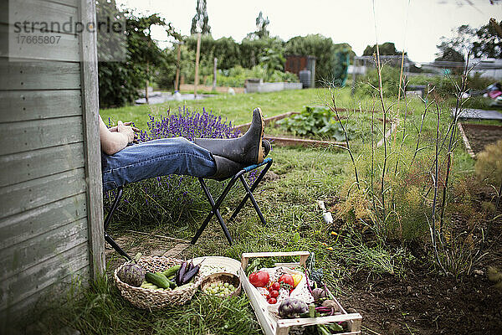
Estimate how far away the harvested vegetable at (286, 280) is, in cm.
211.9
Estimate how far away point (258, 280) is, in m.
2.121
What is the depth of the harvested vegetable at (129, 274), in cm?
199.6
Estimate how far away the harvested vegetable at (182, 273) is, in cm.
212.5
